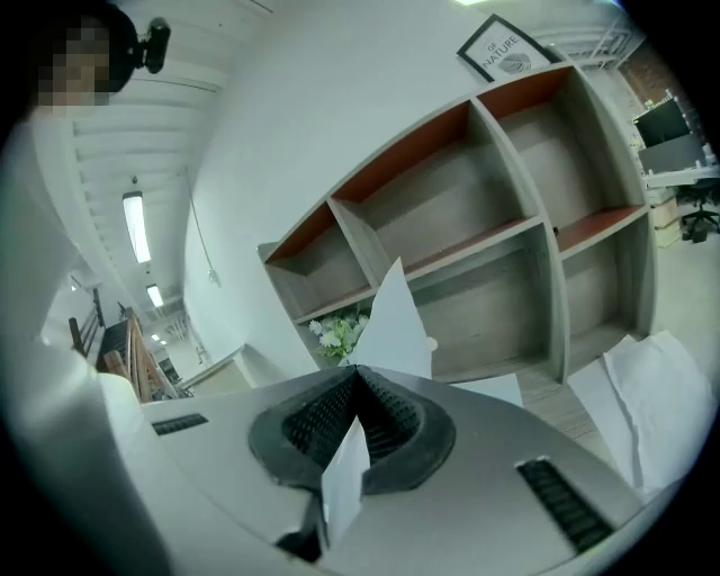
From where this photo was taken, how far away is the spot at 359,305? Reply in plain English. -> The camera is 48.3 centimeters from the spot at 359,305.
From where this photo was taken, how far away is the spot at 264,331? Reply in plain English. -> The camera is 89.7 centimeters from the spot at 264,331.
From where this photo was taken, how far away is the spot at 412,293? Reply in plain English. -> The camera is 43.2 centimeters from the spot at 412,293.
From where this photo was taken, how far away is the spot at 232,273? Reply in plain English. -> The camera is 91.8 centimeters from the spot at 232,273.
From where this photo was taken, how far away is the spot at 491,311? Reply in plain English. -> The camera is 35.0 centimeters from the spot at 491,311.
